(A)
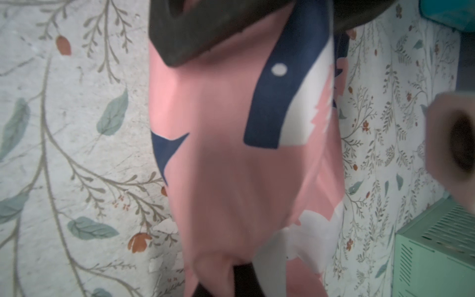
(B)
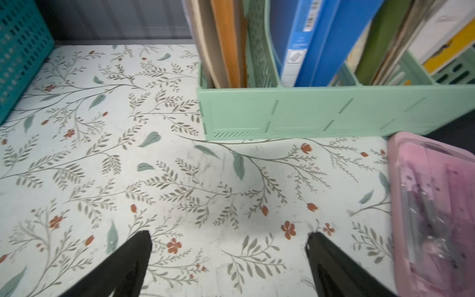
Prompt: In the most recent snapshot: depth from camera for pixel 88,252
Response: 17.7cm

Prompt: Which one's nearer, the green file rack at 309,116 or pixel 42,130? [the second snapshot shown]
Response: the green file rack at 309,116

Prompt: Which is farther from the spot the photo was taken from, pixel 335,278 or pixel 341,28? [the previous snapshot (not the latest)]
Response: pixel 335,278

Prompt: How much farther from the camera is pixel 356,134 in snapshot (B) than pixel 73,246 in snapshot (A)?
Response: 14.0cm

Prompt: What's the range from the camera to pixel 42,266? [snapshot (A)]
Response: 9.2cm

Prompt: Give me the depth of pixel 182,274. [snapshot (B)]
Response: 17.1cm

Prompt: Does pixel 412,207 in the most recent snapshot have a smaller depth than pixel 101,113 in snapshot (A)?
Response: no

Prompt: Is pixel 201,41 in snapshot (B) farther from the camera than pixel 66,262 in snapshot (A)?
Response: yes

